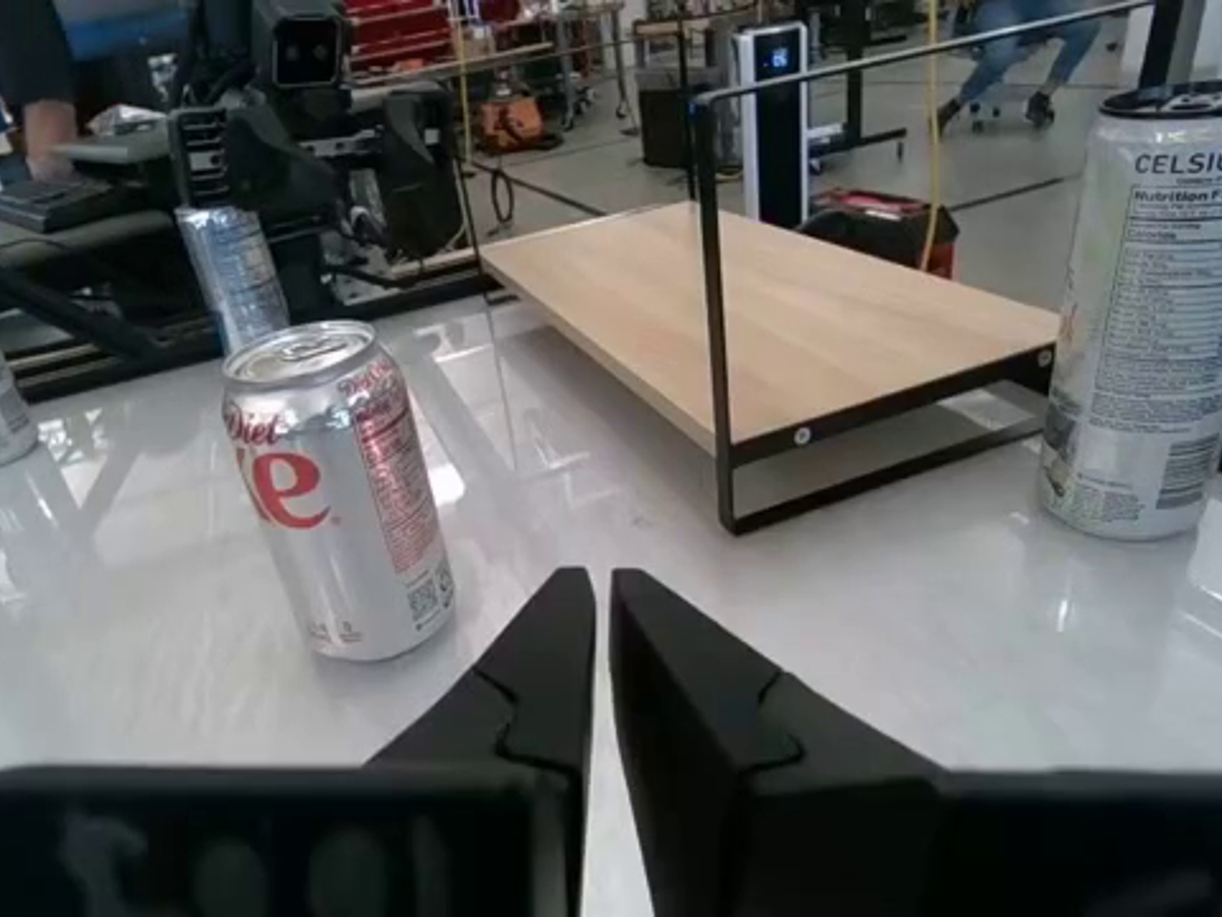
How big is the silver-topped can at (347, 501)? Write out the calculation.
True size ~ 13.0 cm
Edge pixels: (291, 331), (398, 652)
Size in pixels = sqrt((398 - 291)**2 + (652 - 331)**2) = 338 px
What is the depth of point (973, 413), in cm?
42.1
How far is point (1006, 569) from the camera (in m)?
0.32
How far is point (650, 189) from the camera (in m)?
4.32
